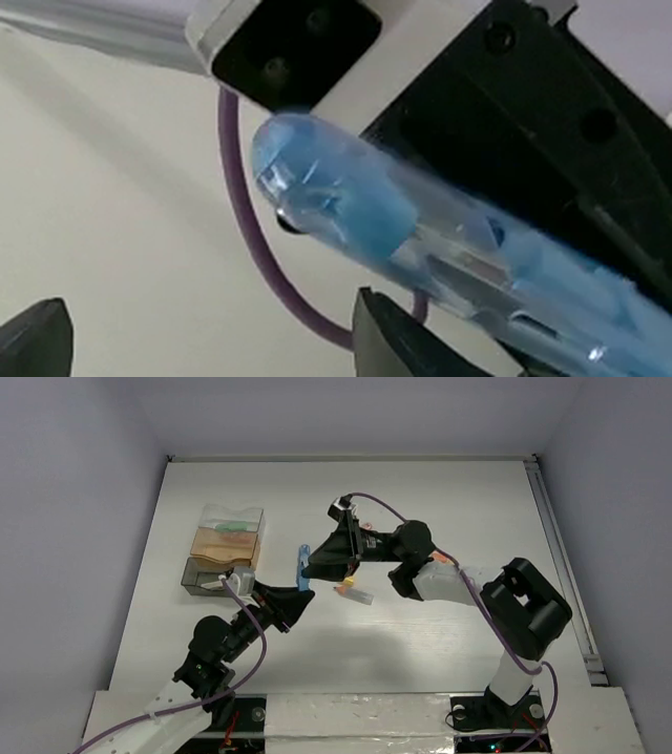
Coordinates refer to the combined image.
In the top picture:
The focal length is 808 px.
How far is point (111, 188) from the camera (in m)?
1.170
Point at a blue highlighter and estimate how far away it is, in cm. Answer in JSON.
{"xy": [499, 288], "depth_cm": 12.8}
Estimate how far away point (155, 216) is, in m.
1.200
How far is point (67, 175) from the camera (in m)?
1.177
